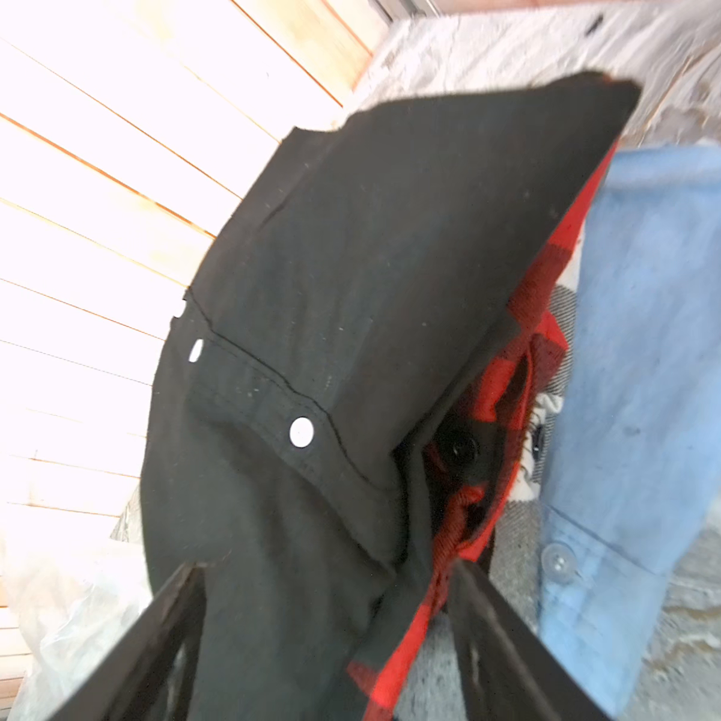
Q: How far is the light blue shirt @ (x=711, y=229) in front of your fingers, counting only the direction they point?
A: 9.8 cm.
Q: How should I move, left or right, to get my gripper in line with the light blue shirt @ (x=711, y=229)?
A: Right.
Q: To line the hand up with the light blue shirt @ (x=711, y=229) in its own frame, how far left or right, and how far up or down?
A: 14.6 cm right and 5.9 cm up.
